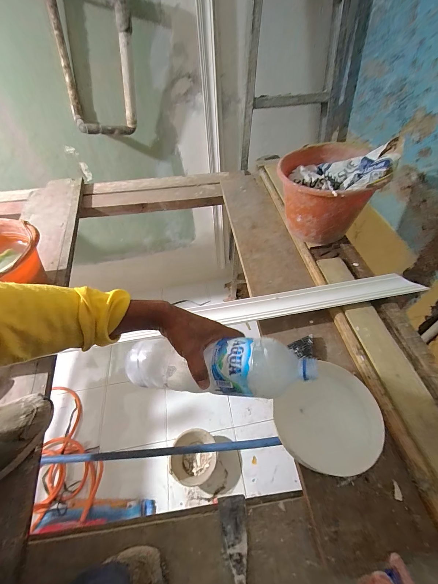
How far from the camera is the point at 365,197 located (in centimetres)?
61.7

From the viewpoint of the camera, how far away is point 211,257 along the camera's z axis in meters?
2.052

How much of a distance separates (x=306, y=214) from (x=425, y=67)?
70.2 cm

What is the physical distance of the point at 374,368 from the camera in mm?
512

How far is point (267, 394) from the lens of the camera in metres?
0.347

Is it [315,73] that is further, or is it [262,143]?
[262,143]

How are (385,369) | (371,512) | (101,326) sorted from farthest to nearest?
(385,369)
(371,512)
(101,326)

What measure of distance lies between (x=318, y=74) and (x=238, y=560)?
5.461ft

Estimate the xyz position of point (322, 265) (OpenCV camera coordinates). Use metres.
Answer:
(0.292, -0.074, 0.696)

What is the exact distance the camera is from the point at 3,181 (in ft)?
4.544

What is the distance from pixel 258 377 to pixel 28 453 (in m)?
0.464

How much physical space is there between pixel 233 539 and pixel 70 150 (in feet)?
5.612

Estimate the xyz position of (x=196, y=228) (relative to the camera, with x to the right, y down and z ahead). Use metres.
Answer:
(-0.169, -0.479, 1.839)

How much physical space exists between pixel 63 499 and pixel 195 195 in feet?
5.649

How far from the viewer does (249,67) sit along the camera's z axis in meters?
1.039

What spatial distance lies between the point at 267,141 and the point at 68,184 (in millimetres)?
1029

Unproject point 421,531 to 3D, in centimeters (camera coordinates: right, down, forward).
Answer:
(31.1, 36.8, 37.8)

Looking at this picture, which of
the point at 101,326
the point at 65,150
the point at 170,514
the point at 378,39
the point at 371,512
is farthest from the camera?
the point at 65,150

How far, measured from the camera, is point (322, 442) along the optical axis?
16.05 inches

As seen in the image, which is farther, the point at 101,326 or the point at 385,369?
the point at 385,369

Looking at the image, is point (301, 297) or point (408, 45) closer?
point (301, 297)

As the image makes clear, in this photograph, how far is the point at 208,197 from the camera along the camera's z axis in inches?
42.40

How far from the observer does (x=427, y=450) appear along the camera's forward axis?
42.0cm
